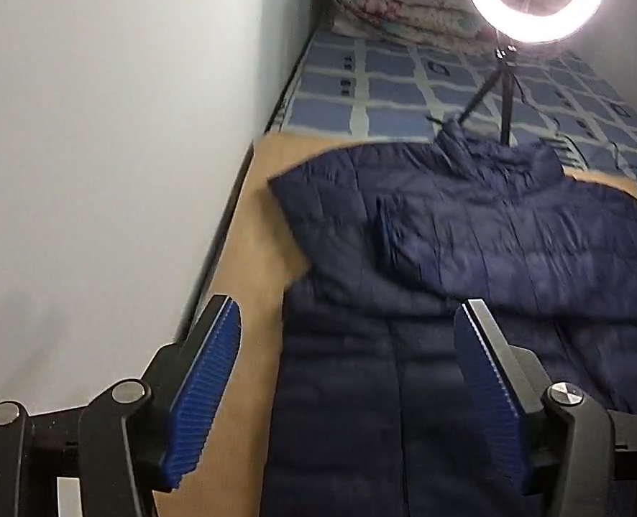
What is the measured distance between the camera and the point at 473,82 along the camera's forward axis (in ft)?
3.153

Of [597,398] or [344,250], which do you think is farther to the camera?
[344,250]

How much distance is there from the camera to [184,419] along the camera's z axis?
0.082 meters

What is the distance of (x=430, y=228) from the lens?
0.522 m

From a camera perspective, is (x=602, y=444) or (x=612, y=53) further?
(x=612, y=53)

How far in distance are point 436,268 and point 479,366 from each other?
0.385 m

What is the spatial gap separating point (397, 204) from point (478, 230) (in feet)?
0.352

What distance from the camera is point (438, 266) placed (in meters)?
0.473

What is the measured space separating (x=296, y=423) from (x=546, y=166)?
0.546 m

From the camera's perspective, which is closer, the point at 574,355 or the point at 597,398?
the point at 597,398

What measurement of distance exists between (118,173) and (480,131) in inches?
27.26

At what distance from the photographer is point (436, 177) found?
59.9cm

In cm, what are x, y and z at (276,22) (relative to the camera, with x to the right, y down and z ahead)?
(-7.3, -38.2, 65.2)

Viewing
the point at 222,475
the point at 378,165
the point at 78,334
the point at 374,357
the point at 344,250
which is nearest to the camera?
the point at 78,334

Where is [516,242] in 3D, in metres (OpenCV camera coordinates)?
(0.245, -0.015, 0.514)

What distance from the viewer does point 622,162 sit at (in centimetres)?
76.6

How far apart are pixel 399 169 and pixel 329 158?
0.322ft

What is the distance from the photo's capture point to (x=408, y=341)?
0.402 m

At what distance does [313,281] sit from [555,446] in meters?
0.375

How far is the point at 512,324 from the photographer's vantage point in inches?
16.89

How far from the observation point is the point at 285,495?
297 mm

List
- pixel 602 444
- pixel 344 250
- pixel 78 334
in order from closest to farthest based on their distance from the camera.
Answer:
pixel 602 444 → pixel 78 334 → pixel 344 250

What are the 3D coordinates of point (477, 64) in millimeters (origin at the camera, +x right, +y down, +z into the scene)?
(433, -520, 1069)
